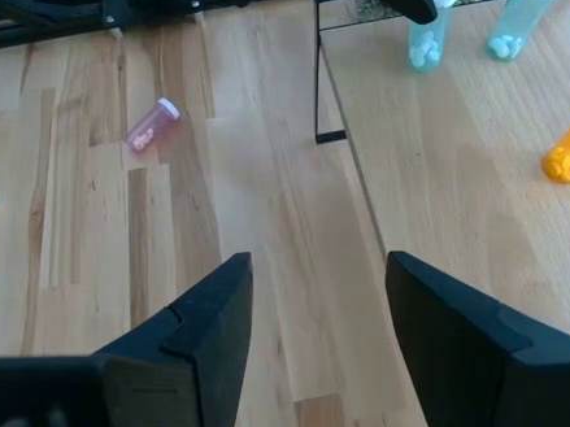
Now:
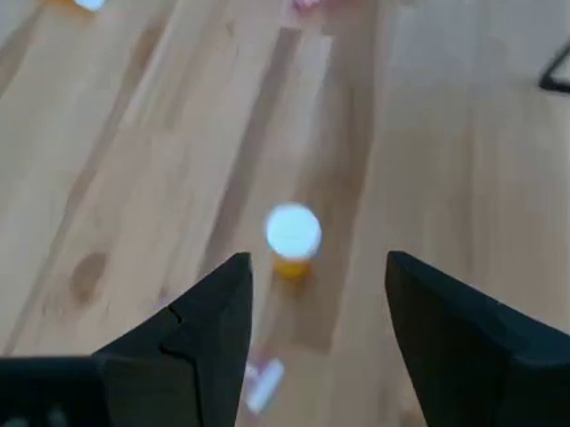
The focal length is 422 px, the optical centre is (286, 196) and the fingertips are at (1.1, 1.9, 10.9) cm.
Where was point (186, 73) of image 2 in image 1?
[73, 234]
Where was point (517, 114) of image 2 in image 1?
[307, 168]
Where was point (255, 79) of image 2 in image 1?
[124, 218]
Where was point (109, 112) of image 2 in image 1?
[27, 286]
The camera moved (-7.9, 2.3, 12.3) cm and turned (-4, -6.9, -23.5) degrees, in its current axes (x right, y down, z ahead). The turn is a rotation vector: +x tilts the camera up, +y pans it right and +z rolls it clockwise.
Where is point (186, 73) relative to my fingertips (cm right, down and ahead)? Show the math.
Match in image 1: (73, 234)
Lens distortion: small
With the camera's turn undone = (73, 234) rotated by (4, 6.9, 23.5) degrees = (140, 130)
Shift in y = 130 − 73 = 57 px
Pixels from centre = 130 − 196 = -66 px
Depth = (focal length × move down − pixels from centre × move ahead) ÷ shift = (422 × 2.3 − (-66) × 12.3) ÷ 57 = (970.6 − (-811.8)) ÷ 57 = 1782.4 ÷ 57 = 31.3 cm
Right of the camera = (x − centre x) × depth ÷ focal length = (186 − 286) × 31.3 ÷ 422 = -7.4 cm
Down from the camera = (y − centre y) × depth ÷ focal length = (73 − 196) × 31.3 ÷ 422 = -9.1 cm
Offset = (right, down, depth) − fingertips = (-7.4, -9.1, 31.3) − (1.1, 1.9, 10.9) = (-8.5, -11.0, 20.4) cm
Between the fingers? no
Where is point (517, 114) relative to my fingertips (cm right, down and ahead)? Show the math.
Match in image 1: (307, 168)
Lens distortion: small
With the camera's turn undone = (307, 168) rotated by (4, 6.9, 23.5) degrees = (373, 160)
Shift in x = 373 − 517 = -144 px
Pixels from centre = 373 − 286 = 87 px
Depth = (focal length × move right − pixels from centre × move ahead) ÷ shift = (422 × (-7.9) − 87 × 12.3) ÷ (-144) = (-3333.8 − 1070.1) ÷ (-144) = -4403.9 ÷ (-144) = 30.6 cm
Right of the camera ≈ 16.9 cm
Down from the camera ≈ -6.0 cm
Offset = (right, down, depth) − fingertips = (16.9, -6.0, 30.6) − (1.1, 1.9, 10.9) = (15.8, -7.9, 19.7) cm
Between the fingers? no
